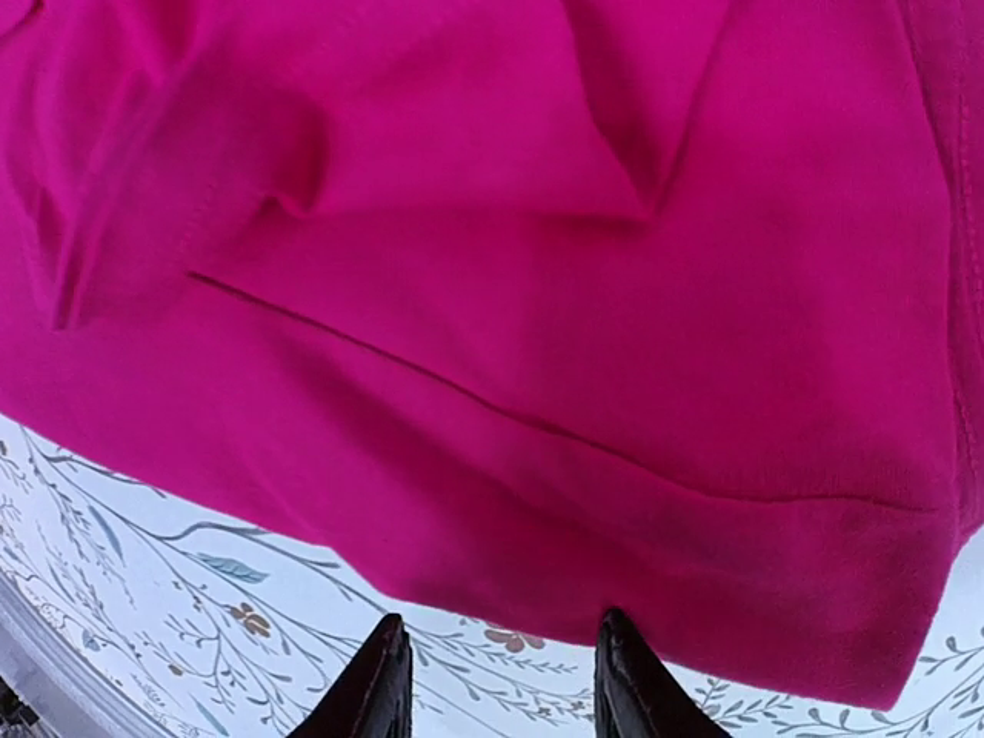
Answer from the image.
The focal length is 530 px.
Q: Guess how far the pink fabric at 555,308 is from the lens. In cm, please. Digits only.
A: 8.0
Q: Is my end effector aligned on the pink fabric inside 3.2 centimeters? Write 1 for yes and 0 for no.
A: 0
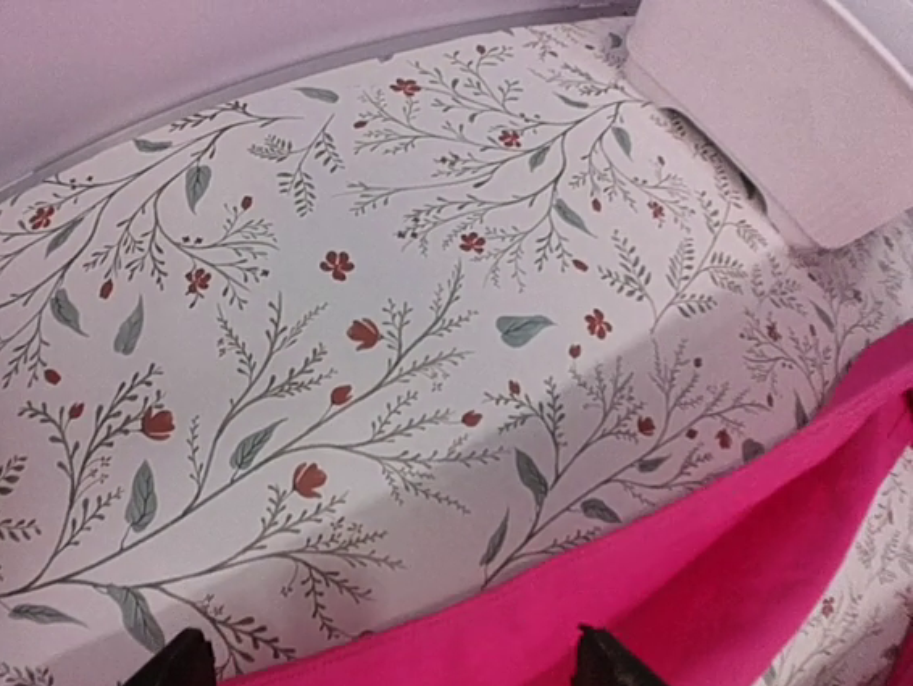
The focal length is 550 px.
Q: Guess how far the magenta cloth at 710,581 is from the lens. In cm, please. Digits only.
A: 23.3
